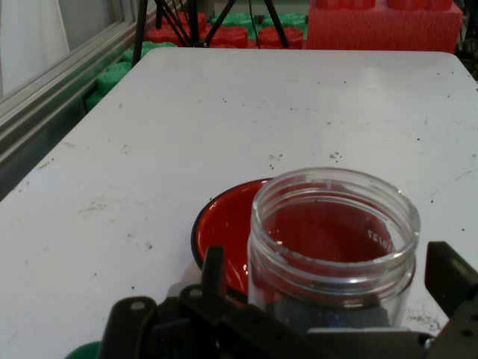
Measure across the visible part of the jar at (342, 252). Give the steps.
True size ≈ 6.1 cm
Endpoints: (249, 242), (414, 261)
Size in pixels = √((414 - 249)² + (261 - 242)²) = 166 px
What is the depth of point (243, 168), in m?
0.541
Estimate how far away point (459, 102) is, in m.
0.682
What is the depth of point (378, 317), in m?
0.167
